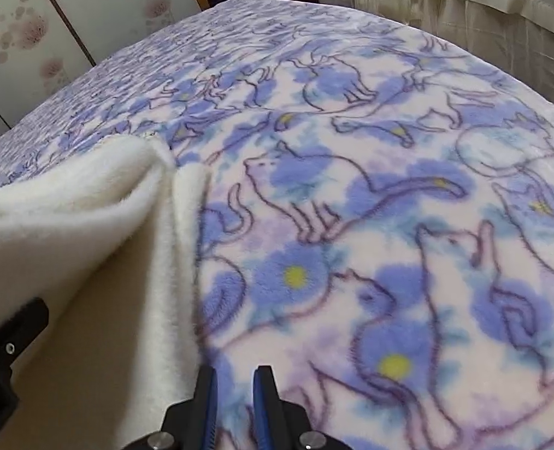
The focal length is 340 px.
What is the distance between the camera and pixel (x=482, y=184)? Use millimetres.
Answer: The depth is 184 millimetres.
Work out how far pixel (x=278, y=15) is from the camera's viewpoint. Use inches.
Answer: The camera is 23 inches from pixel (x=278, y=15).
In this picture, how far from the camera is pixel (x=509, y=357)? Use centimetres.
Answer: 12 centimetres.
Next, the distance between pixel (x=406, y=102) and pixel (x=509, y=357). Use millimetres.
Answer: roughly 217 millimetres
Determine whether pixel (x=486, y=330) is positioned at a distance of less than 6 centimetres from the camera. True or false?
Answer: False.
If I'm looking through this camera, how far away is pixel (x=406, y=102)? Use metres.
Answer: Roughly 0.26 metres.
